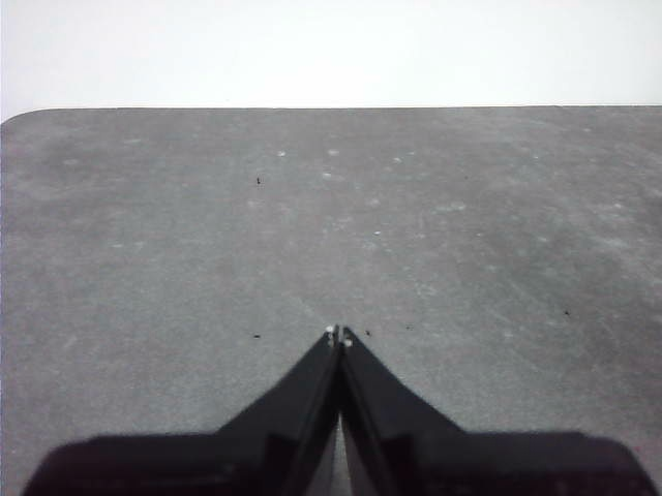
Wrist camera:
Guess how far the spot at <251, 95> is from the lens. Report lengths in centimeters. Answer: 72.8 cm or so.
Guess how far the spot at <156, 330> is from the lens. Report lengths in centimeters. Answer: 30.7 cm or so.
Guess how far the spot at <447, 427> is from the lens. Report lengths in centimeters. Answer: 8.1 cm or so.
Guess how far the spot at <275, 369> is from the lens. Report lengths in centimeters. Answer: 28.2 cm or so.
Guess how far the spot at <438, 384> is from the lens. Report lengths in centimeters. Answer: 27.7 cm or so.
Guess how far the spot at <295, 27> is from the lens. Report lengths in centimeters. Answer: 68.7 cm or so.
